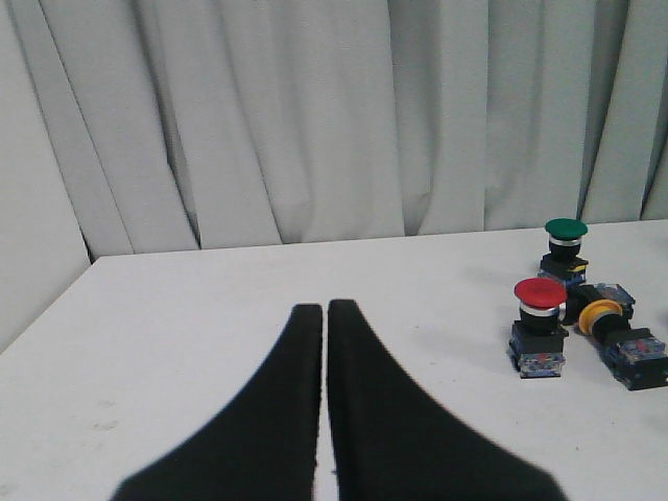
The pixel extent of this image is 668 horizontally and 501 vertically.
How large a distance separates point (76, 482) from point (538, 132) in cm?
57.1

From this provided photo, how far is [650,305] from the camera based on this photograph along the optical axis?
513 mm

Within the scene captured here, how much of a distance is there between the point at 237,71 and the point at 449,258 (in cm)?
34.8

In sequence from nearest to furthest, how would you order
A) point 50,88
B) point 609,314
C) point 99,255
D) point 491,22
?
point 609,314 → point 491,22 → point 50,88 → point 99,255

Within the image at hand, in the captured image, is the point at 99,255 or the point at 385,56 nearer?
the point at 385,56

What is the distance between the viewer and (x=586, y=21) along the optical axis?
544 mm

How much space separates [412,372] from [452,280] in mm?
171

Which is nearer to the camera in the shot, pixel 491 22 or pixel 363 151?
pixel 491 22

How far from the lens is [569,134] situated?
0.60 m

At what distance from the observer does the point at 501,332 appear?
0.51m

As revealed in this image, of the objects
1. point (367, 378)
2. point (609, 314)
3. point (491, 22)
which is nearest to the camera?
point (367, 378)

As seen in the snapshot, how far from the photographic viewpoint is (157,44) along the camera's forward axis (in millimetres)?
604

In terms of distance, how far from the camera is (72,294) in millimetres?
688

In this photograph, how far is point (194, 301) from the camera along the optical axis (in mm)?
646

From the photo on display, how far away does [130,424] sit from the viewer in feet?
1.51

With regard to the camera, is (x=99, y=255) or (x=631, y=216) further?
(x=99, y=255)

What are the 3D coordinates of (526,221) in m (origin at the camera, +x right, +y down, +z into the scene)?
(0.249, -0.007, 0.666)

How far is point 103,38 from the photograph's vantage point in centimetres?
59.9

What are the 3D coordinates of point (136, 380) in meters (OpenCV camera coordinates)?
(-0.199, 0.154, 0.518)

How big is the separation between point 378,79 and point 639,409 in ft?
1.34

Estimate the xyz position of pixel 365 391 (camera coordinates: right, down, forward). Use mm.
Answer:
(5, 26, 81)

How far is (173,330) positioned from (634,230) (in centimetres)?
58.6

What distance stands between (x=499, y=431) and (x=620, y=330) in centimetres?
14.9
